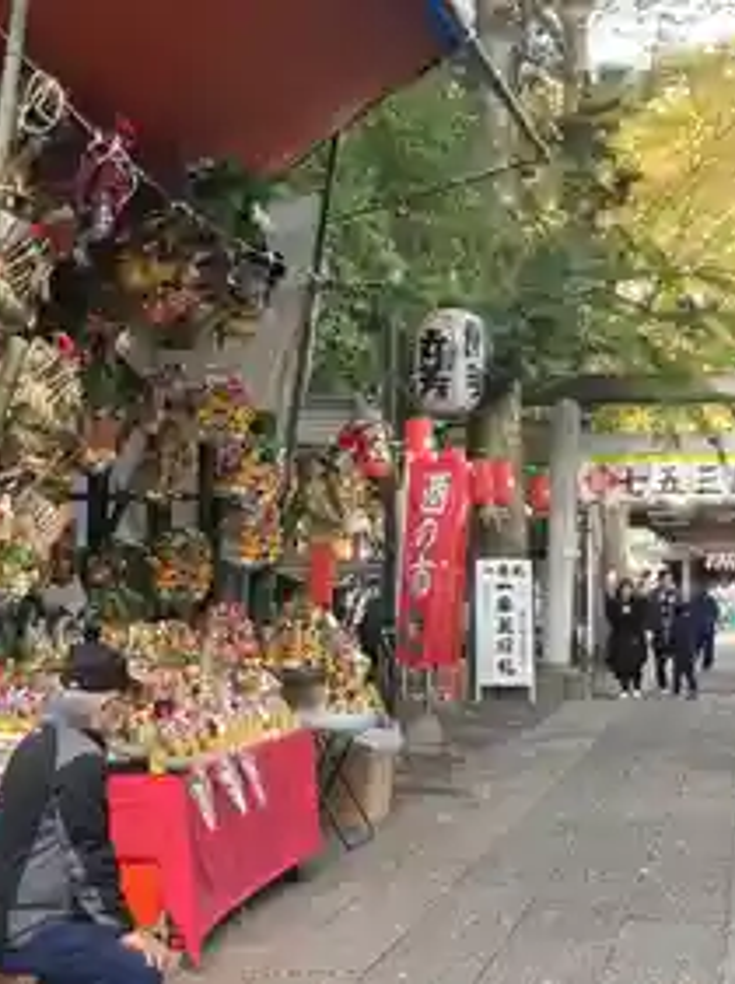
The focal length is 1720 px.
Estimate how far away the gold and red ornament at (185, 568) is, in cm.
855.9
